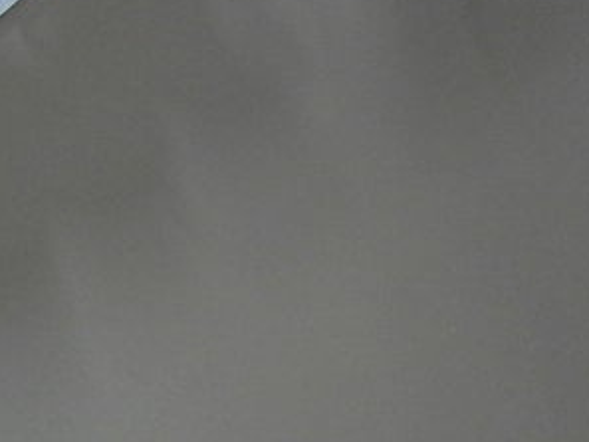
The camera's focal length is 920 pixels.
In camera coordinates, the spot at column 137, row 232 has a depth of 0.399 m.
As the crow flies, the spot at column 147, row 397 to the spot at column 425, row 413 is 0.118 m.
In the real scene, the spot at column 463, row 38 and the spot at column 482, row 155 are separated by 0.051 m, point to point.
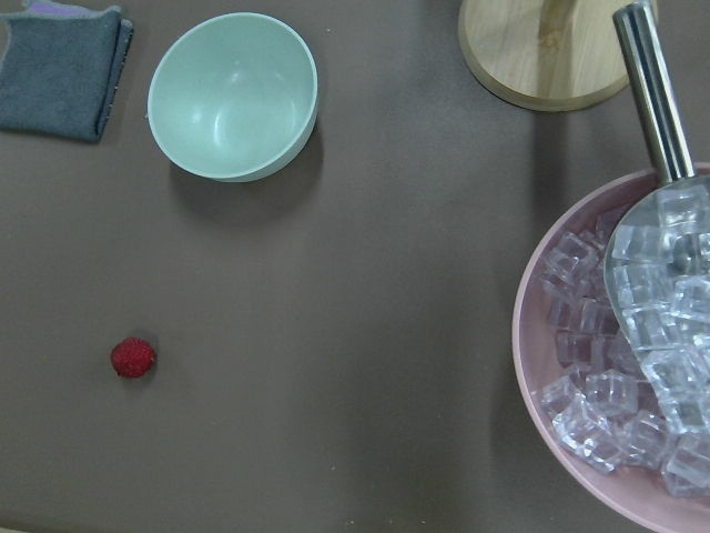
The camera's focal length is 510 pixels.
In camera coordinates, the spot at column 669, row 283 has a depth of 0.283 m.
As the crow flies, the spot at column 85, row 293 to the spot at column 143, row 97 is 0.182 m.
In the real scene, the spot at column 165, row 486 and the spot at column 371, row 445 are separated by 0.164 m, point to point.
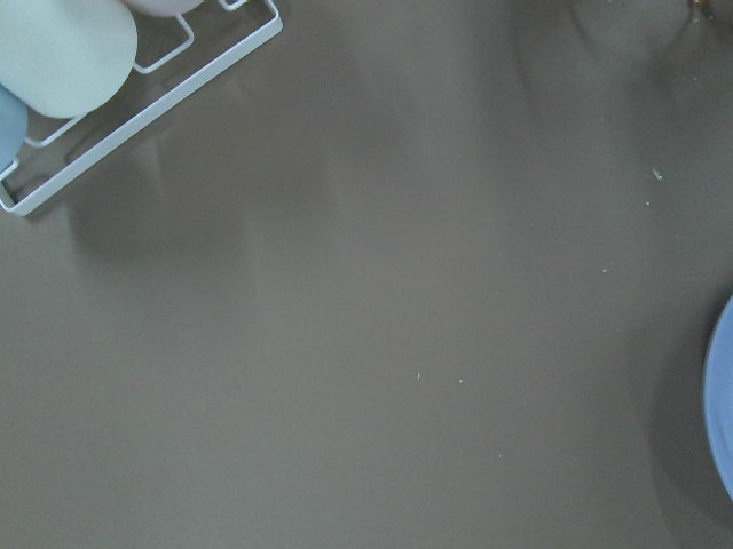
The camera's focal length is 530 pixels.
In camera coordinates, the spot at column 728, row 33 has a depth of 0.357 m.
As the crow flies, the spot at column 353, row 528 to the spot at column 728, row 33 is 0.411 m.
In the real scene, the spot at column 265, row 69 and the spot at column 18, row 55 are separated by 0.160 m, point to point.
